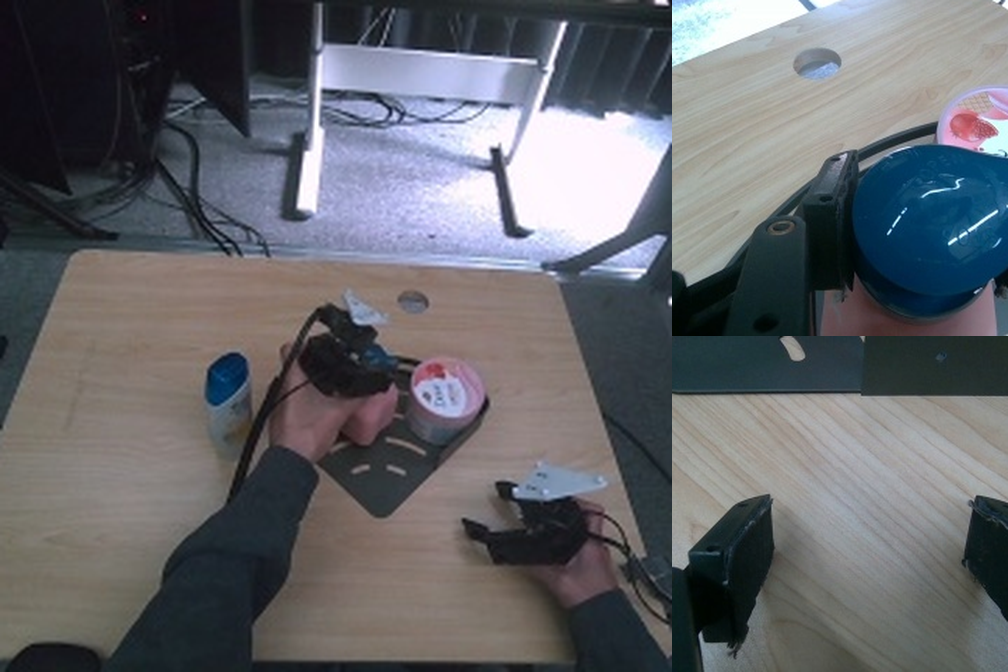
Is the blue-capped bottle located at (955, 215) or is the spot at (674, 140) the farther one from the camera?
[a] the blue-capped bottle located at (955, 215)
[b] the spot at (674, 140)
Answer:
b
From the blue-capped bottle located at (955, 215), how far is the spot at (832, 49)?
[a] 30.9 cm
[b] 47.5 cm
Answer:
a
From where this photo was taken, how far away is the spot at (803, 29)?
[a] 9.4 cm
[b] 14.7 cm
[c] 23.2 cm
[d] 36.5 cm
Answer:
d
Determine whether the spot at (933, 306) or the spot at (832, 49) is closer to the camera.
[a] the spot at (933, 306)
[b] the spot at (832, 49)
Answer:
a
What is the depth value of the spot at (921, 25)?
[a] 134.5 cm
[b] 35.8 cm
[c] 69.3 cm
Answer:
b
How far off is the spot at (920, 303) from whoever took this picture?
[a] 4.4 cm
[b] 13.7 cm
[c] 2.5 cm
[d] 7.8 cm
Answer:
d
